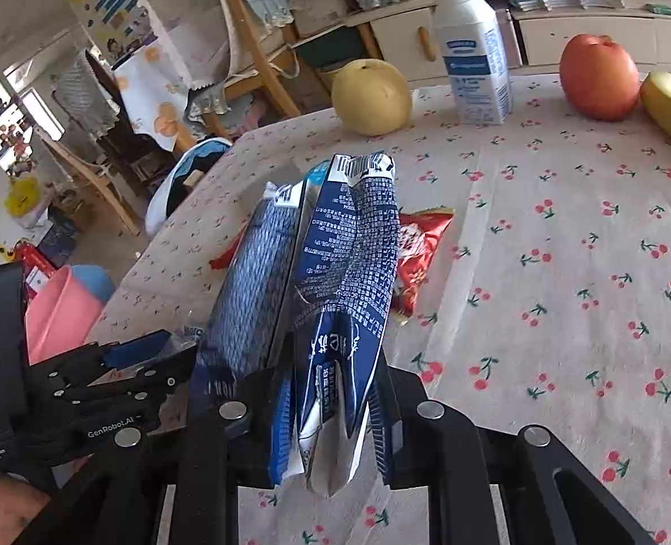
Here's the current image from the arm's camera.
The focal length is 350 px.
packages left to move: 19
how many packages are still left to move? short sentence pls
There are 19 packages left to move.
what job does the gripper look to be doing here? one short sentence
It seems to be picking up or moving blue packages on a table.
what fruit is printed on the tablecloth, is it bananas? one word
Cherries
the depth at the spot near column 335, row 289? Roughly is fine.
~11 centimeters
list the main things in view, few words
blue packages, red packet, fruit, white bottle, pink tub, gripper
